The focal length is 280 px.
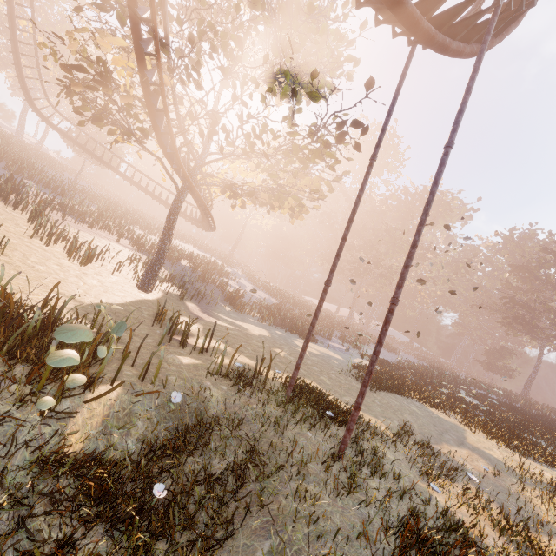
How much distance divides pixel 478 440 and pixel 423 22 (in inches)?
616

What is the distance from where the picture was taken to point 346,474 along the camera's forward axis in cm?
586

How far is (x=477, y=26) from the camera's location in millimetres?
7648

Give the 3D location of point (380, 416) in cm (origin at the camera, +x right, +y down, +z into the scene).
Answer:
(404, 548, 1099)

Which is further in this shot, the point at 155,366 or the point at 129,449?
the point at 155,366

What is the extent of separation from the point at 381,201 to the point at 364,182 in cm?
5258

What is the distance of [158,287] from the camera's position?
16969 millimetres

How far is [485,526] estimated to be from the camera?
642 centimetres

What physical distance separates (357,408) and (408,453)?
3.59 meters

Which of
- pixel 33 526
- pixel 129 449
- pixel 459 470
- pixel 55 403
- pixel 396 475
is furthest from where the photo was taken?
pixel 459 470

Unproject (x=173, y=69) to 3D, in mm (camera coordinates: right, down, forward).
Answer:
(-4033, -8016, 10711)

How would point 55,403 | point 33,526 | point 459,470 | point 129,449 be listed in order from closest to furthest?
point 33,526 → point 55,403 → point 129,449 → point 459,470

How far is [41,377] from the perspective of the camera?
4.62 m

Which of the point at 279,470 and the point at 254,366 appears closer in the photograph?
the point at 279,470

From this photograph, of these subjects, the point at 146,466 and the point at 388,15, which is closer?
the point at 146,466

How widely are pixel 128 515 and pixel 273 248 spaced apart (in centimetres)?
5636

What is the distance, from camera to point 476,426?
1385cm

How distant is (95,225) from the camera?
21.4 meters

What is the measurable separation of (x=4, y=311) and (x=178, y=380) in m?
4.30

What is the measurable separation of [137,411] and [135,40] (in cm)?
1250

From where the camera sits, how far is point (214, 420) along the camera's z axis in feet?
20.3

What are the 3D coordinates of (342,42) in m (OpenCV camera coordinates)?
(3.72, -13.57, 15.99)

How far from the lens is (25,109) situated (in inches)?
1698
